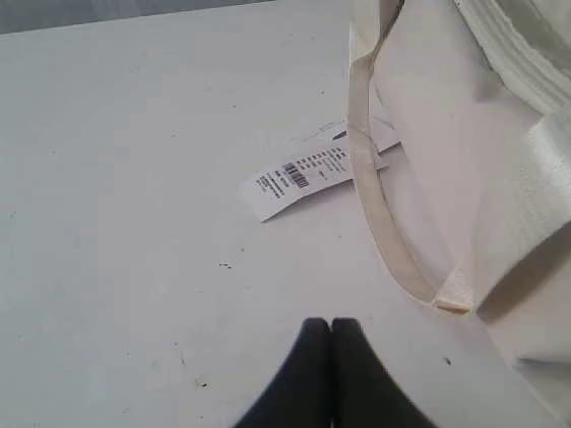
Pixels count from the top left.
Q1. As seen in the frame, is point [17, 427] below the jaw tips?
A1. yes

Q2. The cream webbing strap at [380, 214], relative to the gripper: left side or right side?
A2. right

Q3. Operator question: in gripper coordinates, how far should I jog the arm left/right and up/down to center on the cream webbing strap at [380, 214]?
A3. right: 1.4in, then down: 1.5in

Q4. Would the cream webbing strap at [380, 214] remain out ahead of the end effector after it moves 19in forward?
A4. no

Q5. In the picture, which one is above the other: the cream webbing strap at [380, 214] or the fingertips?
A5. the cream webbing strap at [380, 214]

